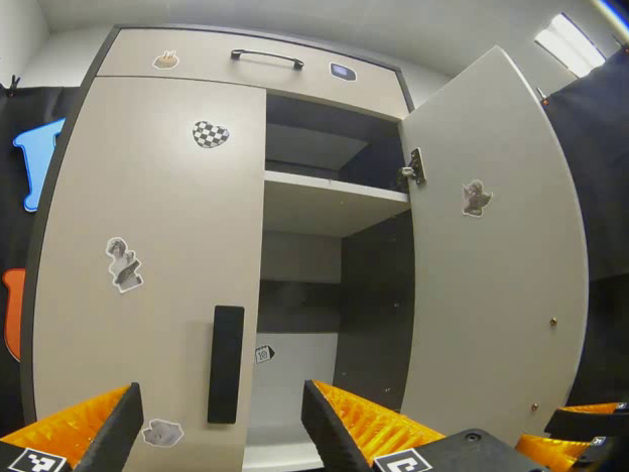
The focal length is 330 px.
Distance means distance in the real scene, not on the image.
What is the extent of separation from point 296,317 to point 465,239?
41.5 centimetres

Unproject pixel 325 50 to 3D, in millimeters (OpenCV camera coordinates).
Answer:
(41, -367, 486)

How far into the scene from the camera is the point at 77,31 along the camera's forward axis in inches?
43.76

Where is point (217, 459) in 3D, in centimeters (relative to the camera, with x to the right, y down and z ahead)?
(-9.0, 28.8, 27.0)

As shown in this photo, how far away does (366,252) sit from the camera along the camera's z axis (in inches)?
23.89

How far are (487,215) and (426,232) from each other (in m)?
0.110

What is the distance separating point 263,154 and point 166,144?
0.116 metres

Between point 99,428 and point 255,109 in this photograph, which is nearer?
point 99,428

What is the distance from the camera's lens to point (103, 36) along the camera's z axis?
3.836 feet

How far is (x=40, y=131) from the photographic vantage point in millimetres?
620

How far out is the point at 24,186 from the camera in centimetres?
58.3

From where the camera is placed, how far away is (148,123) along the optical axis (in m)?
0.328

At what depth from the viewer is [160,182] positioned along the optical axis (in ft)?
1.040

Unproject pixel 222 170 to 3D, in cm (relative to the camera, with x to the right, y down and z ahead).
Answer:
(-10.2, -8.5, 34.8)

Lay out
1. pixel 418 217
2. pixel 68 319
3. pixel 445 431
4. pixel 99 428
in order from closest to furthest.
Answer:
pixel 99 428 → pixel 68 319 → pixel 445 431 → pixel 418 217

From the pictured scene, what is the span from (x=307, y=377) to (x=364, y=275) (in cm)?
28.0

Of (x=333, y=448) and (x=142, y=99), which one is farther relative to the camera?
(x=142, y=99)

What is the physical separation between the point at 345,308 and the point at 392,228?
23.0 cm

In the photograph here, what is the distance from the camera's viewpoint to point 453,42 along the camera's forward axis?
1651 mm

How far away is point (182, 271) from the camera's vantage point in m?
0.306

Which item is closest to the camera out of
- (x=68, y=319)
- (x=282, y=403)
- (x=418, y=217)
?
(x=68, y=319)

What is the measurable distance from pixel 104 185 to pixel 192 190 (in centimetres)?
10.0
